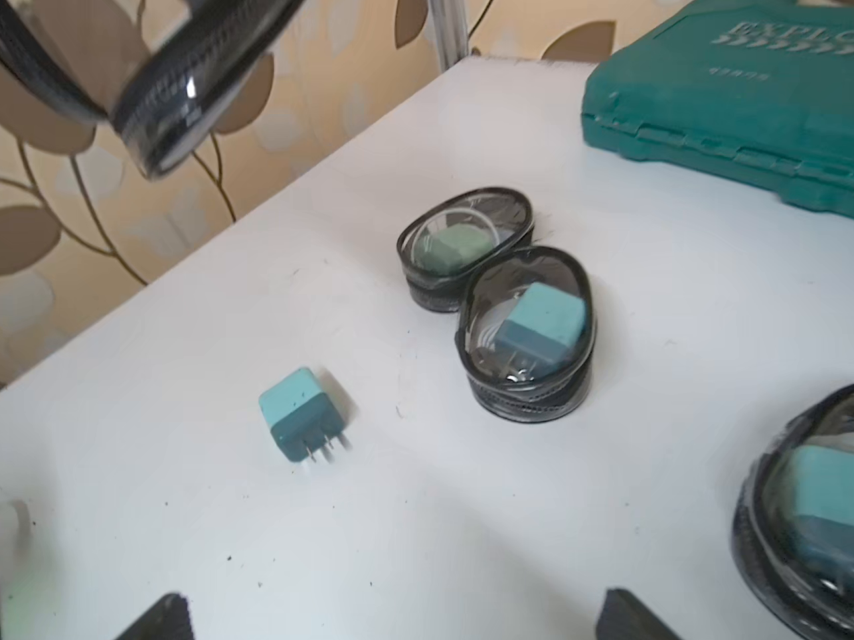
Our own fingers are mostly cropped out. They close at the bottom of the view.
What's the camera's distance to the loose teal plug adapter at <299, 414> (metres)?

0.275 metres

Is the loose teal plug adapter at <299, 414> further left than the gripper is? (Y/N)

Y

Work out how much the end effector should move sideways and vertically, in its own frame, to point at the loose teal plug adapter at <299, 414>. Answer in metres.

0.054 metres left, 0.059 metres down

